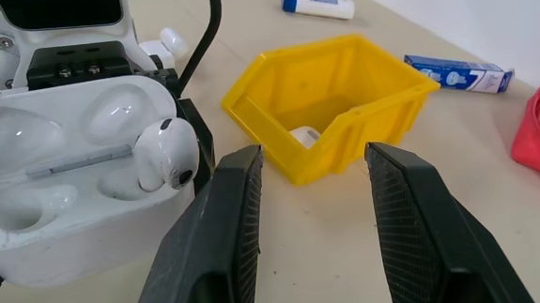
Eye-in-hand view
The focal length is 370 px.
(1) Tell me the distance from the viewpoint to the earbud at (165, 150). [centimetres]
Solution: 9.8 cm
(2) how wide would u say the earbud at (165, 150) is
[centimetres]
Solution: 1.7 cm
